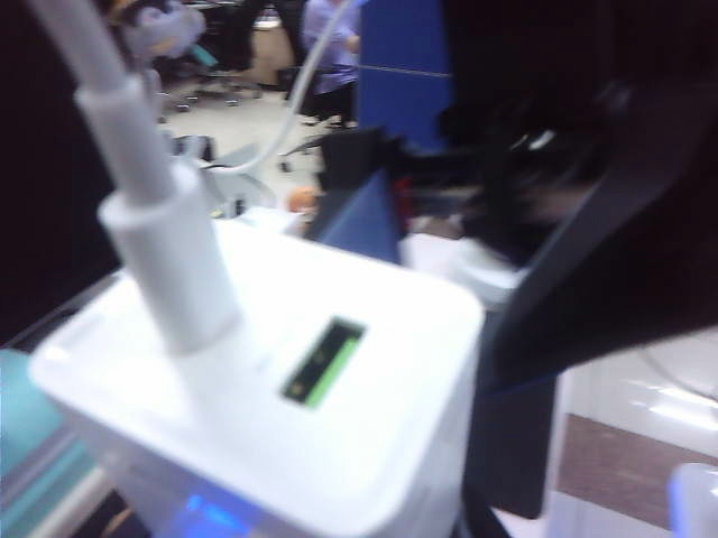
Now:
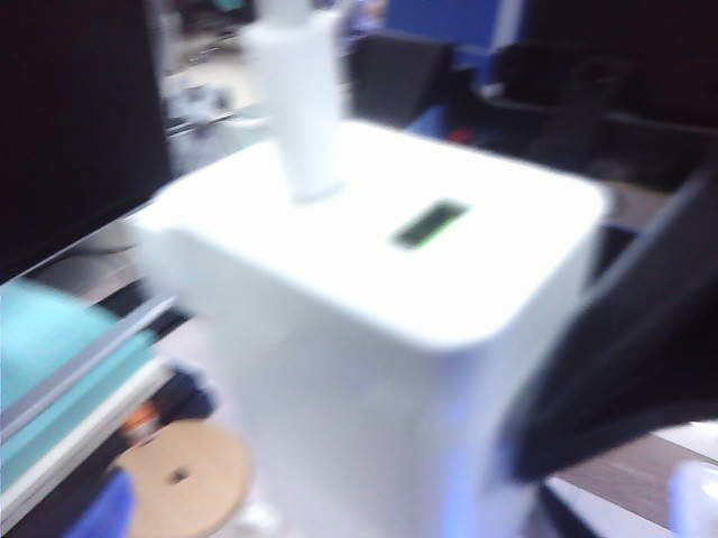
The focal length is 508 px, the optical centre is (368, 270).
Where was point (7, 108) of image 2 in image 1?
out of view
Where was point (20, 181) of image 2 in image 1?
out of view
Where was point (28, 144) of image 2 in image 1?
out of view
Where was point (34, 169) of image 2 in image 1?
out of view
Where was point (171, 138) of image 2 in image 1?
hidden
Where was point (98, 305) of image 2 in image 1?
hidden
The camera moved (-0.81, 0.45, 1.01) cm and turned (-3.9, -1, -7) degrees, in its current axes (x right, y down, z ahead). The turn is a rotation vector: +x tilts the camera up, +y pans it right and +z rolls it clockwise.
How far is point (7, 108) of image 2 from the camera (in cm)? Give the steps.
Match in image 1: out of view, so can't triangulate
Estimated depth ≈ 33.1 cm
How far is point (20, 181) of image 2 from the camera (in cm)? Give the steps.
Match in image 1: out of view, so can't triangulate
Estimated depth ≈ 35.5 cm
